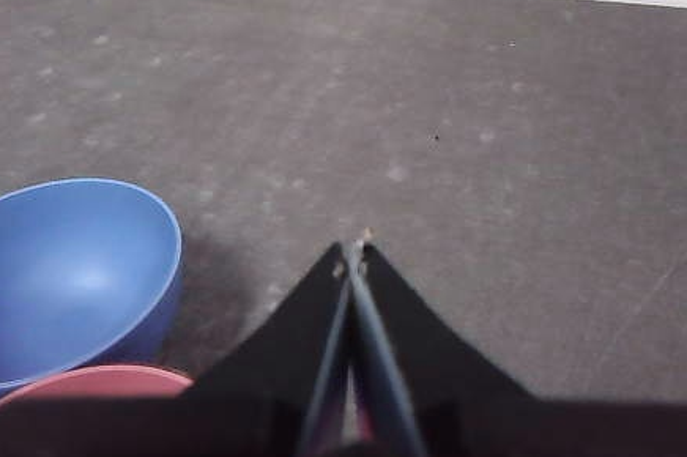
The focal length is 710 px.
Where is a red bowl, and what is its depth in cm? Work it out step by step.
Pixel: (98, 378)
Endpoints: (16, 389), (188, 377)
Apparent size = √((188 − 16)² + (389 − 377)²) = 172 px
True size ≈ 7.3 cm
Distance = focal length × true size / apparent size = 710 × 7.3 / 172 = 30.1 cm
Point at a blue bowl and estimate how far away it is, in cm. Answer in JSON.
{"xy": [52, 279], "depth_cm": 43.4}
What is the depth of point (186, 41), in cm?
71.7
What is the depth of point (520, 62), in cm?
67.1
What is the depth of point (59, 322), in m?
0.42
